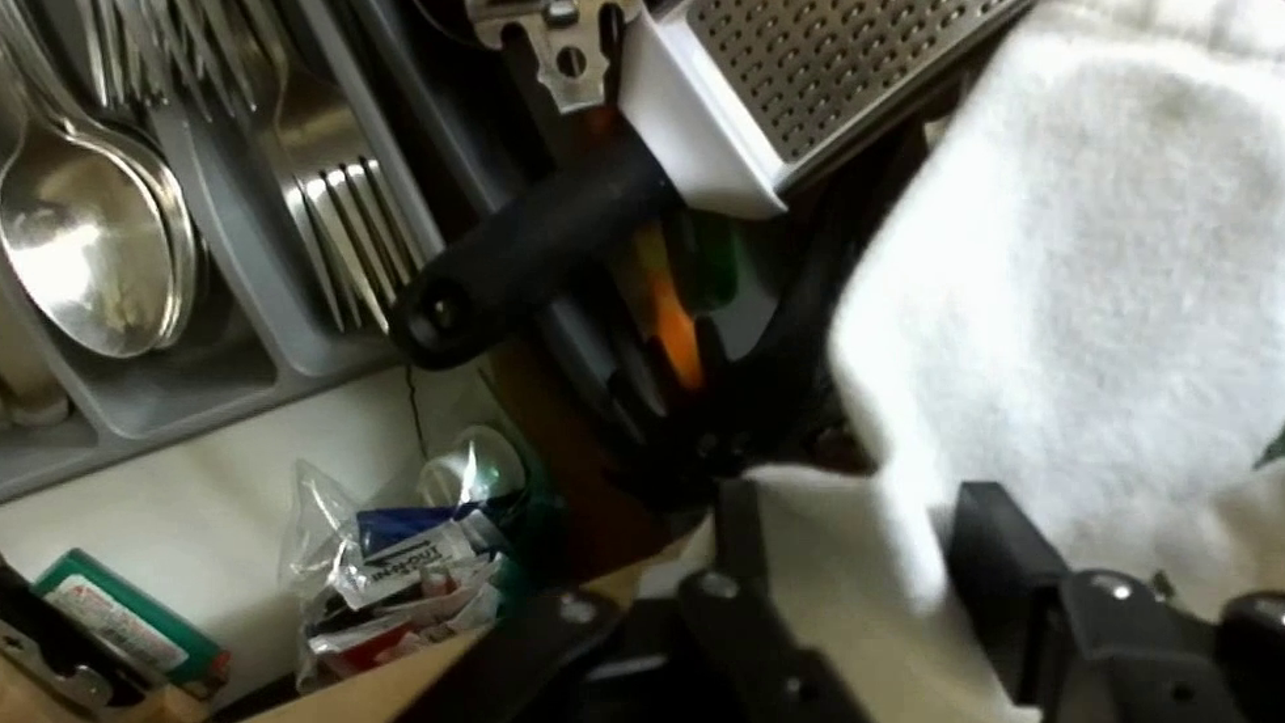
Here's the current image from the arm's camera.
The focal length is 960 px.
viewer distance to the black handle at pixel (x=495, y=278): 27 cm
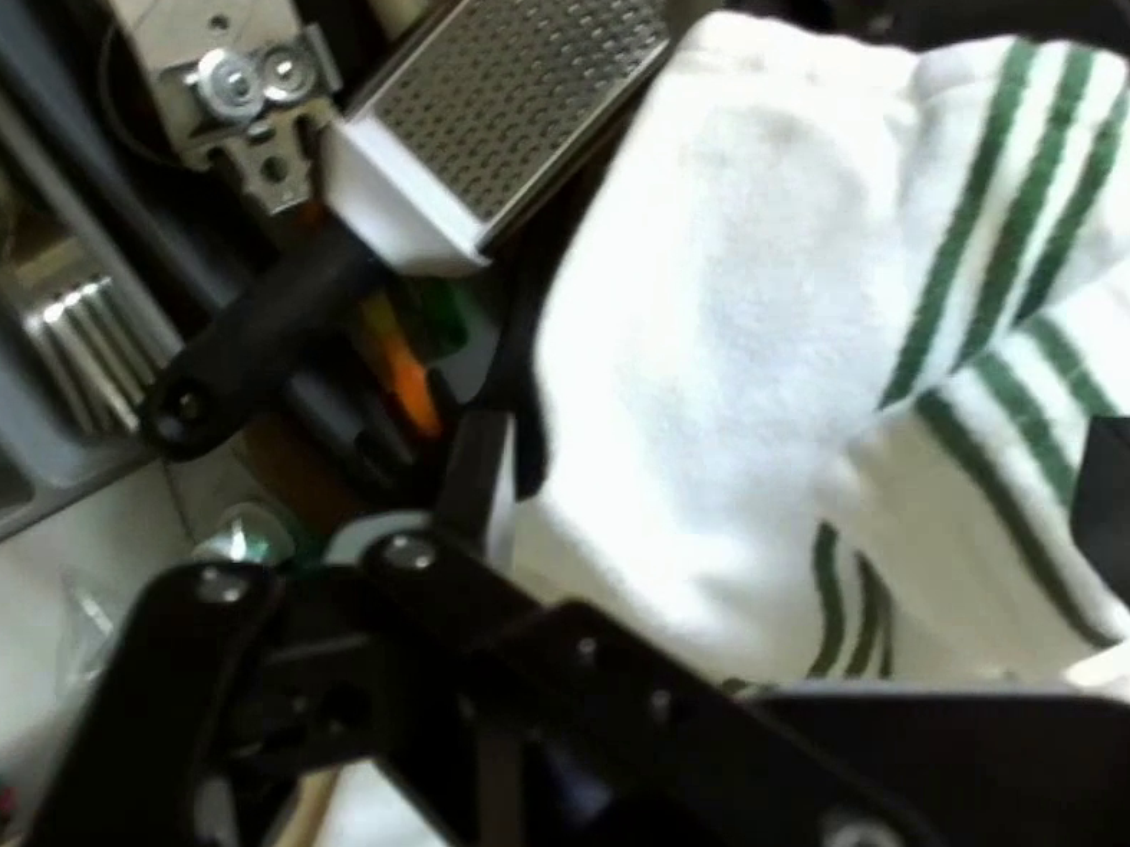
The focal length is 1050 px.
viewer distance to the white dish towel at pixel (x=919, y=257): 22 cm
